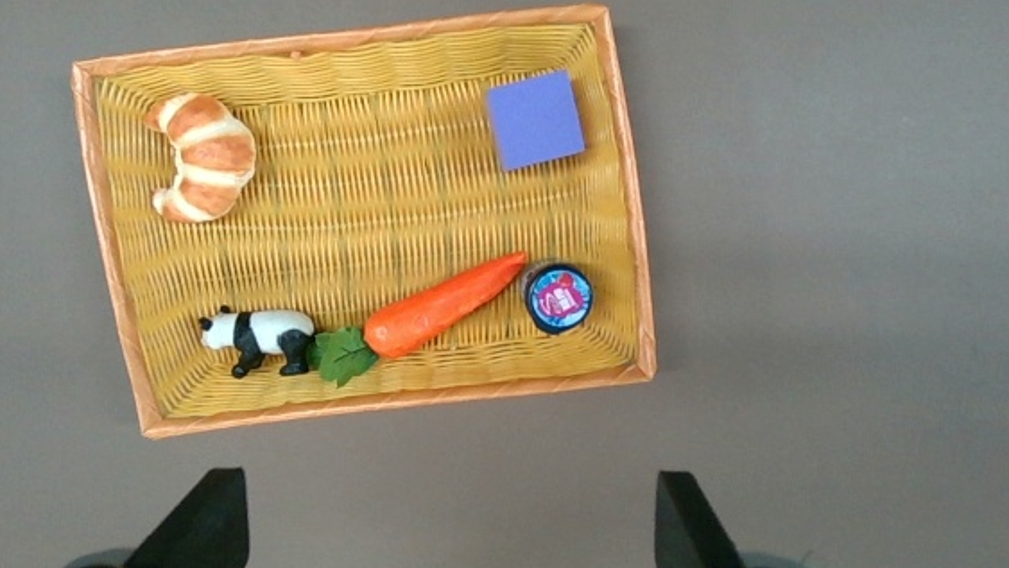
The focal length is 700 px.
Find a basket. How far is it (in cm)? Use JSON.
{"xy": [379, 196], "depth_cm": 56.8}
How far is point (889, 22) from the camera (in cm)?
57.2
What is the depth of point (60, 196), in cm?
56.7
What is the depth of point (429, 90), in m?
0.563
